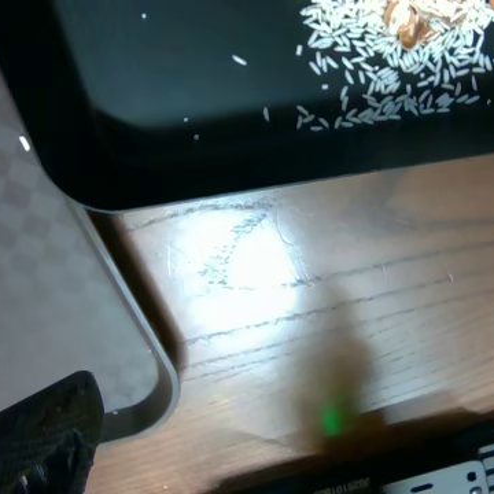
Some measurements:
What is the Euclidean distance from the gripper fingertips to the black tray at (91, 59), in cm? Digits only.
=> 17.7
